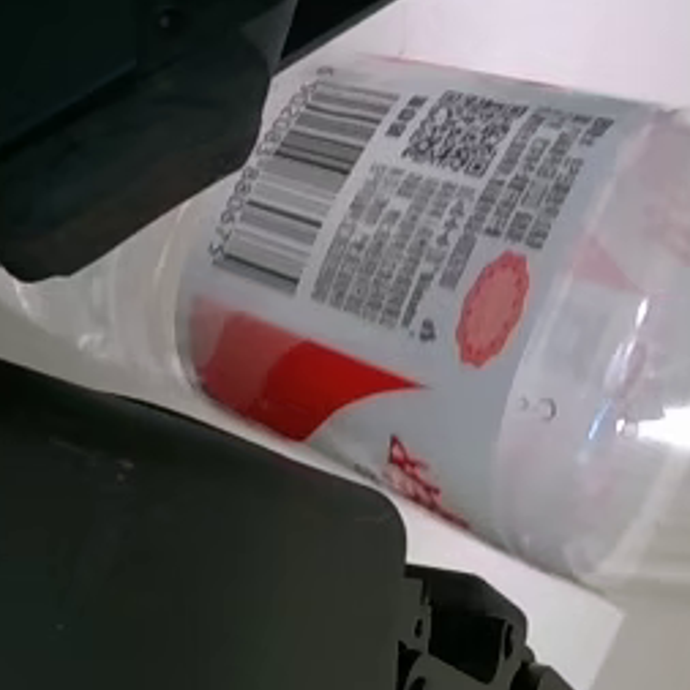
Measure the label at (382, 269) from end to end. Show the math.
Real size ≈ 4.9 cm
Opposite edges: (318, 446), (455, 72)
Apparent size = √((455 − 318)² + (446 − 72)²) = 398 px
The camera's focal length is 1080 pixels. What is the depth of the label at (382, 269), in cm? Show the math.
Depth = focal length × real size / apparent size = 1080 × 4.9 / 398 = 13.3 cm
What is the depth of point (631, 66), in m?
0.38
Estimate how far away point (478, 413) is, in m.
0.11
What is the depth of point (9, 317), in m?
0.20
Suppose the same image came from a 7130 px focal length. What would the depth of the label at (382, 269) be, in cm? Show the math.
Depth = focal length × real size / apparent size = 7130 × 4.9 / 398 = 87.8 cm
